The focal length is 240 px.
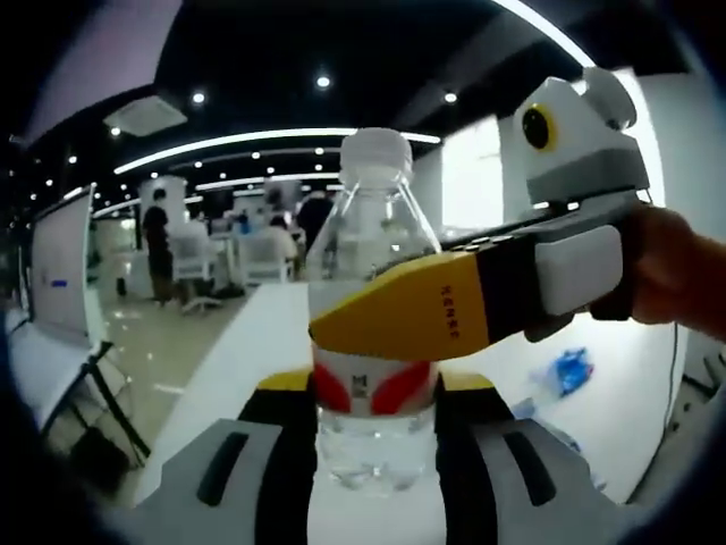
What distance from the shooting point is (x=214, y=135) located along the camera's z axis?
314.0 cm

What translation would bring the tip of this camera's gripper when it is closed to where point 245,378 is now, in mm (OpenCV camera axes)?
(-247, 169, 262)

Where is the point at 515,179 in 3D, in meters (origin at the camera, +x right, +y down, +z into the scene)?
(1.932, -1.167, 2.706)

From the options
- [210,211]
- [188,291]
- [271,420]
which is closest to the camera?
[271,420]

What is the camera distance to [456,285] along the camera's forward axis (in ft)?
0.189

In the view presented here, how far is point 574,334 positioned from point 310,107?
4132 millimetres

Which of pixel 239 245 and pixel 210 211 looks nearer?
pixel 239 245

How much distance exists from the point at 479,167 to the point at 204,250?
4.173 meters

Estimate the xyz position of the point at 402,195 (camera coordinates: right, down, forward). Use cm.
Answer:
(1.2, -2.8, 9.3)

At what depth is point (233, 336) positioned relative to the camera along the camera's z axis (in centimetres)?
54.8

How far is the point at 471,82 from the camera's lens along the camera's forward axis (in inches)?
95.26

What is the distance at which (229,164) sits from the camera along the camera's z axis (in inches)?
176.10

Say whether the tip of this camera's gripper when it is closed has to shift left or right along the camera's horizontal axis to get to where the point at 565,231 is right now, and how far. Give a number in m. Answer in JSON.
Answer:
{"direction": "right", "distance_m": 0.057}

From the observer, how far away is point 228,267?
3.071m

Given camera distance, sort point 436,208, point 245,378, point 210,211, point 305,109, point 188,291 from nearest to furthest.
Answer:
point 245,378
point 188,291
point 210,211
point 305,109
point 436,208

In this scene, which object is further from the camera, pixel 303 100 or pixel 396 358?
pixel 303 100

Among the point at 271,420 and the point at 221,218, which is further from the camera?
the point at 221,218

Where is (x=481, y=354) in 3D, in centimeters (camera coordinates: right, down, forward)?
(24.2, 19.8, 47.4)

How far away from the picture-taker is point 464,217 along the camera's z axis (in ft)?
13.125

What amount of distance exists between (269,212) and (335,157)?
318.9 cm

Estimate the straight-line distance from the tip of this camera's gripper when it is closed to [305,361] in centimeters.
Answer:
40.1

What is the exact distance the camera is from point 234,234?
2.977 meters

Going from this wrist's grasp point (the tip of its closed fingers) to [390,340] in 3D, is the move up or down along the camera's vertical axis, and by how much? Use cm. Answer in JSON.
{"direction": "up", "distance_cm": 3.1}

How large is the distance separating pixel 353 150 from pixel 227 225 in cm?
360.2

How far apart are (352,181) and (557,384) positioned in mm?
469

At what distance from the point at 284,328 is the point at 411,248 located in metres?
0.623

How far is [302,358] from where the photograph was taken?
0.481 m
